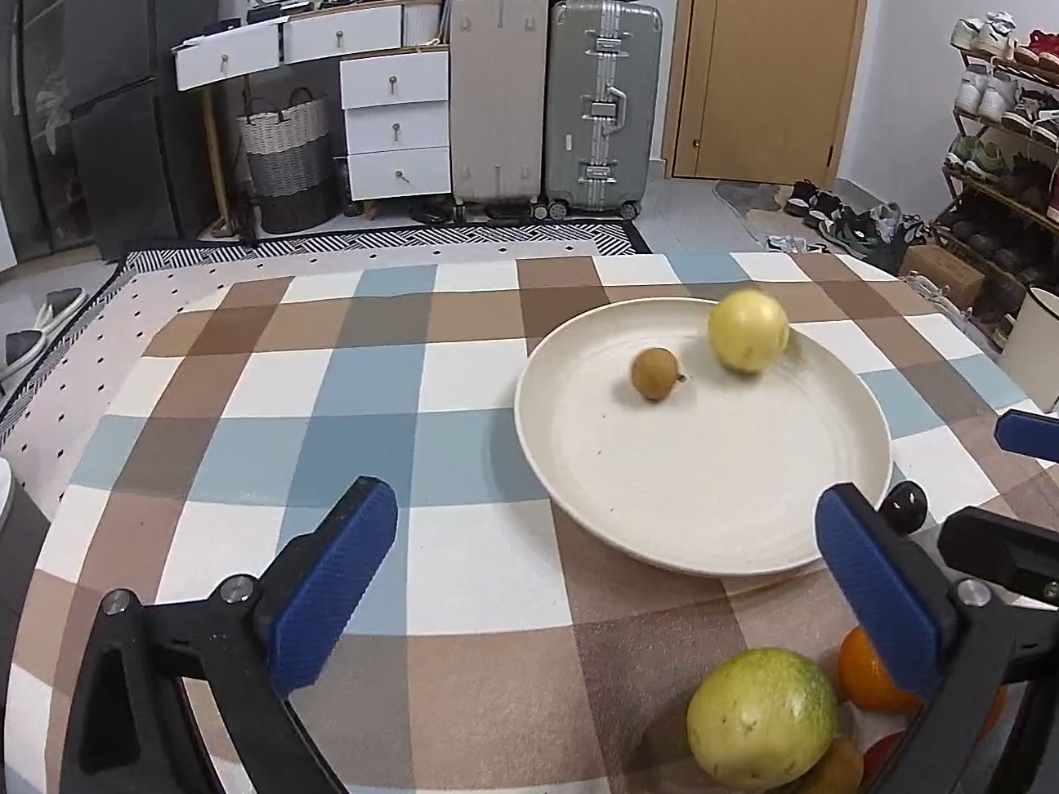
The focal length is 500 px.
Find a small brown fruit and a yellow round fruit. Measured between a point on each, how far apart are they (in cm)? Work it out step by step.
Small brown fruit: at (655, 374), depth ~ 27.3 cm
Yellow round fruit: at (748, 330), depth ~ 28.5 cm
Difference in the image plane ~ 6.1 cm
Depth difference = 28.5 - 27.3 = 1.2 cm
Distance = sqrt(difference in the image plane**2 + depth difference**2) = sqrt(6.1**2 + 1.2**2) = 6.2 cm
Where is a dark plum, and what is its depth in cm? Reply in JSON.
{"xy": [905, 506], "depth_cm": 20.5}
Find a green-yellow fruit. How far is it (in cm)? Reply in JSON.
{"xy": [762, 717], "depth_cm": 10.7}
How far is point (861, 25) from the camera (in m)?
1.98
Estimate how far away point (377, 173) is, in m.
1.48
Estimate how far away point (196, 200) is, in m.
1.38
